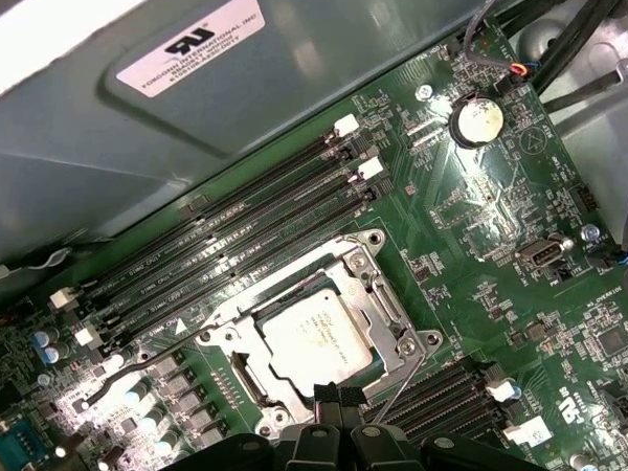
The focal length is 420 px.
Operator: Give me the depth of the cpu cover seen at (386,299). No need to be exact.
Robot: 7 inches
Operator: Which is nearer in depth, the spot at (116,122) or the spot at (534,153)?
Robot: The spot at (116,122)
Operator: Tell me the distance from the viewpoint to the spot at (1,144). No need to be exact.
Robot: 3 inches
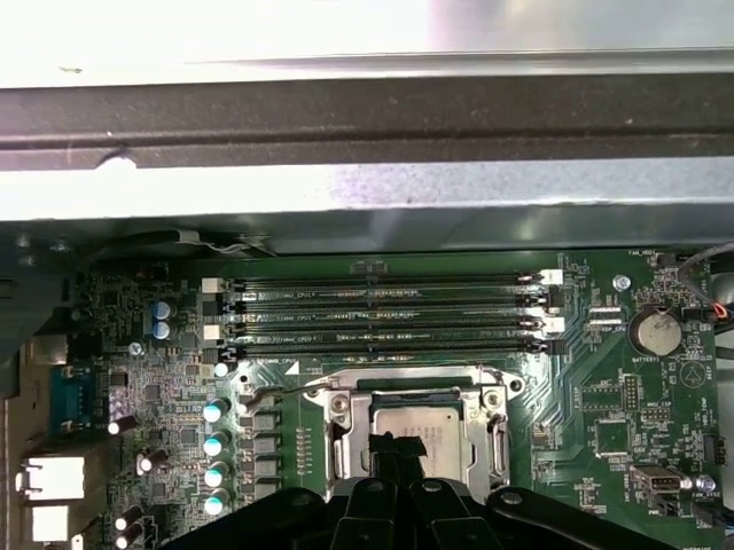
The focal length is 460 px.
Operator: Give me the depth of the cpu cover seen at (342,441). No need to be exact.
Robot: 8 inches
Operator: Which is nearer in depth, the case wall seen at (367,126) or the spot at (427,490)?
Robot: The case wall seen at (367,126)
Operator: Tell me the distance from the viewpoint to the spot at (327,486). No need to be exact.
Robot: 8 inches
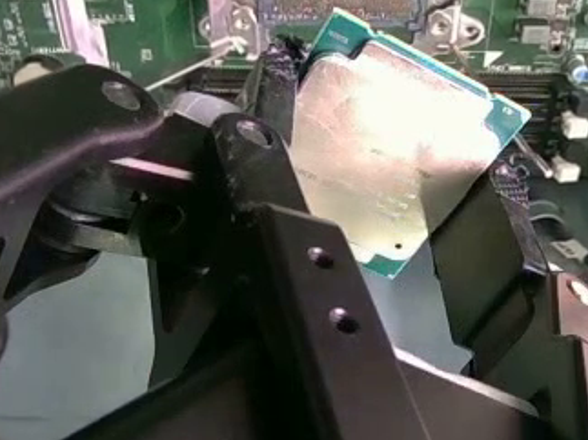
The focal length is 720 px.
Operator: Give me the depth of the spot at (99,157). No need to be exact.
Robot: 4 inches
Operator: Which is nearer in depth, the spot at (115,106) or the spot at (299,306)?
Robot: The spot at (299,306)
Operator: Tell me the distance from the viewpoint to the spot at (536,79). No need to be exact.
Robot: 10 inches
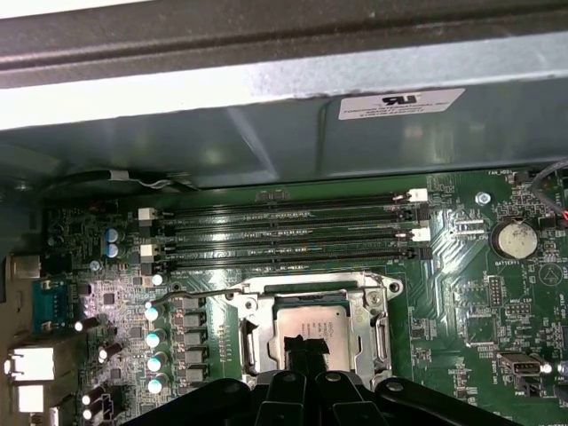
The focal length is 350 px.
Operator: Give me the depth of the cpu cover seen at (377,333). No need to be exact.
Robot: 8 inches
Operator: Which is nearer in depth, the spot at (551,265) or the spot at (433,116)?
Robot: The spot at (433,116)
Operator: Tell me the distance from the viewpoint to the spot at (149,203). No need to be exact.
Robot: 8 inches
